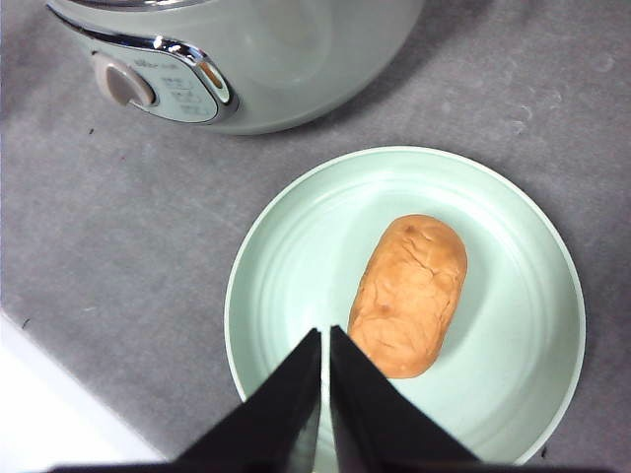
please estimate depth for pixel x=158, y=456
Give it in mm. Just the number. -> 279
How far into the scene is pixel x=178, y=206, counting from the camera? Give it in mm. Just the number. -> 331
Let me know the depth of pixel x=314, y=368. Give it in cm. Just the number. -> 10
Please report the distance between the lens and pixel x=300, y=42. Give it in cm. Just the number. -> 24
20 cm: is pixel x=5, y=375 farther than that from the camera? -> yes
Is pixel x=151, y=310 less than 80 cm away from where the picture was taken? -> yes
